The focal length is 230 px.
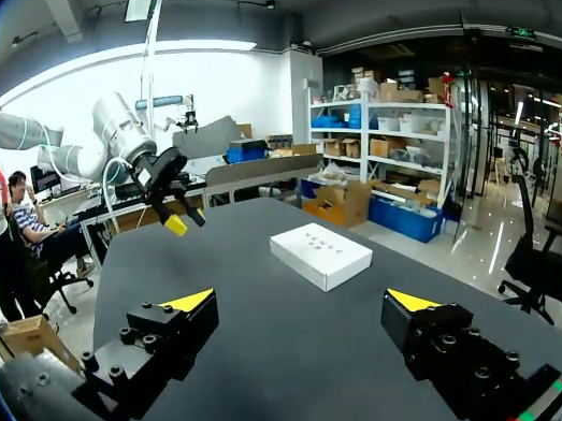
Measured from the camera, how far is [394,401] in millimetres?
173

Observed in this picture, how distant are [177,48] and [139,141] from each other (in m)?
3.379

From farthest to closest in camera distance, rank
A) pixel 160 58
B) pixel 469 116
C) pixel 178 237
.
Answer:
pixel 160 58
pixel 469 116
pixel 178 237

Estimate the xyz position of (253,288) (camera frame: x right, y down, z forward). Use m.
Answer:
(-0.056, 0.151, 0.422)

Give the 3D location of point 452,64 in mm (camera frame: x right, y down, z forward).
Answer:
(2739, -2468, 2327)

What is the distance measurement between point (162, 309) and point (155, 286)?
1.434 feet

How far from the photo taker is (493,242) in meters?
1.705

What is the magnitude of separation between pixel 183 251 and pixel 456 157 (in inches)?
107.29

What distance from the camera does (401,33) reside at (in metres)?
2.169

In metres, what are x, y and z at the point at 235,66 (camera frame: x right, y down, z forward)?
(-0.813, -2.421, 3.207)

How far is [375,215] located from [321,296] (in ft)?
7.501

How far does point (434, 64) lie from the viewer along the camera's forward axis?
8.512 feet

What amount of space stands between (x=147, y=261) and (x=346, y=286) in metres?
0.498

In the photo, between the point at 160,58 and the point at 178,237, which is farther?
the point at 160,58

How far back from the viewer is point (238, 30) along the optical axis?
272.5 centimetres

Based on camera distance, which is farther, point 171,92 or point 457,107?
point 171,92

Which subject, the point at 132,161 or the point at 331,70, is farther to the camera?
the point at 331,70

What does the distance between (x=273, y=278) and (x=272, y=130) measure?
3766 mm

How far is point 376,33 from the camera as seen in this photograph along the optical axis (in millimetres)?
2492

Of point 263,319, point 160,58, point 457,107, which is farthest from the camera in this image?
point 160,58

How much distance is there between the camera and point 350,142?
9.866 feet

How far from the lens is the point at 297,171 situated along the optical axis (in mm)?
2500

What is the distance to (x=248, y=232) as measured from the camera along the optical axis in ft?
2.196
